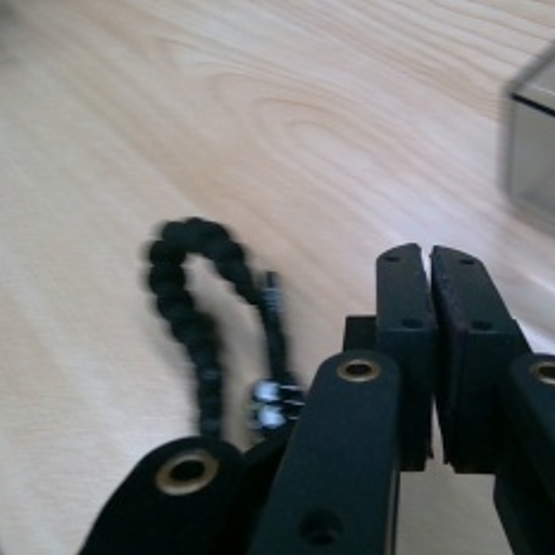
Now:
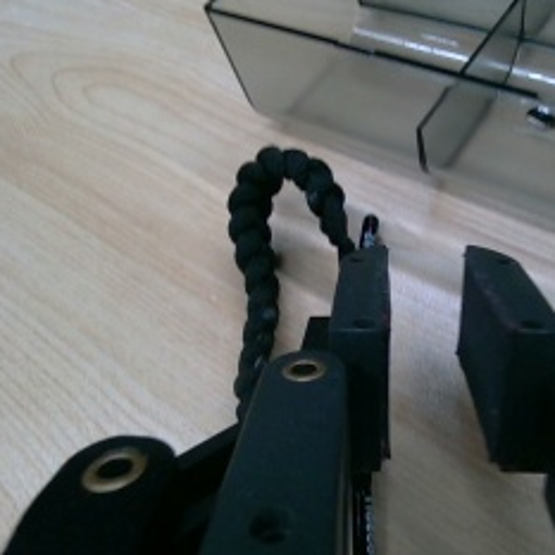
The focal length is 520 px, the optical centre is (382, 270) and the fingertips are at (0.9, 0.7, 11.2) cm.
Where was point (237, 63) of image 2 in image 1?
[512, 151]
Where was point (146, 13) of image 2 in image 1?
[353, 50]
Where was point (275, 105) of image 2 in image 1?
[518, 189]
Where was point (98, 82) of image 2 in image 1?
[303, 119]
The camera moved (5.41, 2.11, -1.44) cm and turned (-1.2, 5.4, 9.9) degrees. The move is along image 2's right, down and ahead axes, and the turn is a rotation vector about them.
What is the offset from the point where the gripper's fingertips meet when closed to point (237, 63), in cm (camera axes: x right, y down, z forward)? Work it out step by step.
In image 1: (512, 151)
Lens distortion: small
Corrected for the turn = (512, 151) rotated by (1.2, -5.4, -9.9) degrees = (439, 125)
Disparity in x = 439 - 237 = 202 px
Pixels from centre = 439 - 382 = 57 px
Depth = (focal length × move right - pixels from centre × move ahead) / disparity = (520 × 5.41 - 57 × (-1.44)) / 202 = (2813.2 - (-82.08)) / 202 = 2895.28 / 202 = 14.3 cm
Right of the camera = (x - centre x) × depth / focal length = (237 - 382) × 14.3 / 520 = -4.0 cm
Down from the camera = (y - centre y) × depth / focal length = (63 - 270) × 14.3 / 520 = -5.7 cm
Offset = (right, down, depth) - fingertips = (-4.0, -5.7, 14.3) - (0.9, 0.7, 11.2) = (-4.9, -6.4, 3.1) cm
Between the fingers? no
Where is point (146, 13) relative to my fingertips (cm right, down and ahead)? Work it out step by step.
In image 1: (353, 50)
Lens distortion: small
Corrected for the turn = (353, 50) rotated by (1.2, -5.4, -9.9) degrees = (264, 47)
Disparity in x = 264 - 146 = 118 px
Pixels from centre = 264 - 382 = -118 px
Depth = (focal length × move right - pixels from centre × move ahead) / disparity = (520 × 5.41 - (-118) × (-1.44)) / 118 = (2813.2 - 169.92) / 118 = 2643.28 / 118 = 22.4 cm
Right of the camera ≈ -10.3 cm
Down from the camera ≈ -11.2 cm
Offset = (right, down, depth) - fingertips = (-10.3, -11.2, 22.4) - (0.9, 0.7, 11.2) = (-11.2, -11.9, 11.2) cm
Between the fingers? no
